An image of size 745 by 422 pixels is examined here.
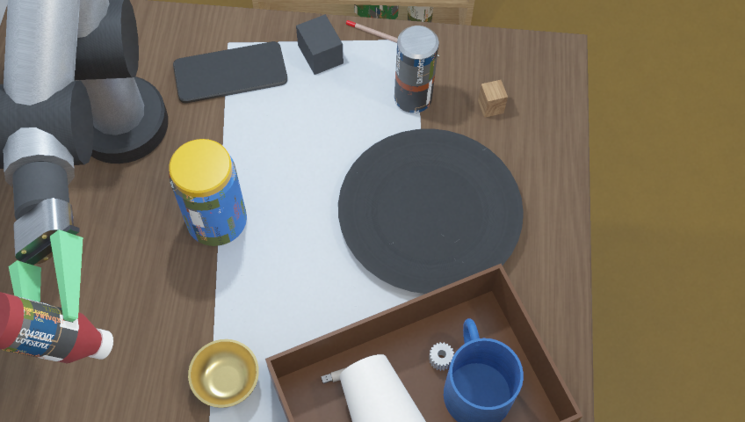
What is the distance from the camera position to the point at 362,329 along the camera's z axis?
1102mm

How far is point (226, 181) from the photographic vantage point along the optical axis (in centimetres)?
109.3

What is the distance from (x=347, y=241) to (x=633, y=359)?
1123 mm

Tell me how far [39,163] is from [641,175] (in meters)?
1.65

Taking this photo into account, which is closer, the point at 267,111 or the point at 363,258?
the point at 363,258

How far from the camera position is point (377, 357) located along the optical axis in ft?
3.52

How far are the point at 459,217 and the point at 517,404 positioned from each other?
255mm

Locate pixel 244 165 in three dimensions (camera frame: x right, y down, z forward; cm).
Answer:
(-17.2, -6.1, 126.4)

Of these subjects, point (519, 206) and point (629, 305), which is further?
point (629, 305)

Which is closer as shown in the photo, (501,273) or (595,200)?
(501,273)

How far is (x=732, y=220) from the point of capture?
225.0 centimetres

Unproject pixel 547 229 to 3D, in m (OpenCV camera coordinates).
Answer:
(0.229, 0.024, 1.228)

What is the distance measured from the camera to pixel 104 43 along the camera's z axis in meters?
1.08

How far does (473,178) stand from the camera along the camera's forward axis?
49.27 inches

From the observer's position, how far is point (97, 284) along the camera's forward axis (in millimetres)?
1185

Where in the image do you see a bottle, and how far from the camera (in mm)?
[48, 331], 898 mm

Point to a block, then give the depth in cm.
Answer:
[492,98], 127.0 cm

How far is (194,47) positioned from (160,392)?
1.663 ft

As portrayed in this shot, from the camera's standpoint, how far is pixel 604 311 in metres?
2.14
